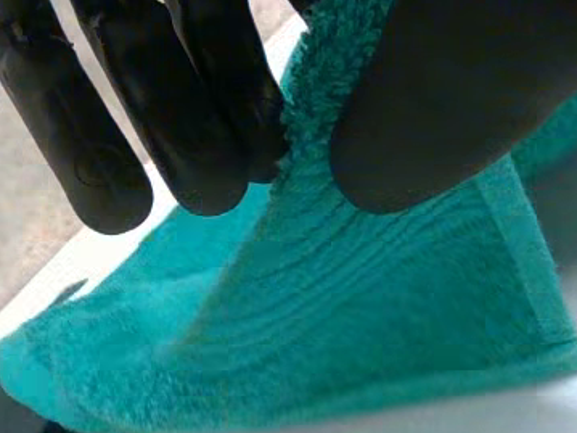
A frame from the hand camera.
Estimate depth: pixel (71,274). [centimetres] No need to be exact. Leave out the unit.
53

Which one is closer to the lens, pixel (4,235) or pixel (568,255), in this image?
pixel (568,255)

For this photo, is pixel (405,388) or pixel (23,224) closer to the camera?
pixel (405,388)

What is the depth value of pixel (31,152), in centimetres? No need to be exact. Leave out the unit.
61

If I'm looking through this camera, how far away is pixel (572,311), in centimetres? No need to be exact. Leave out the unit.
18

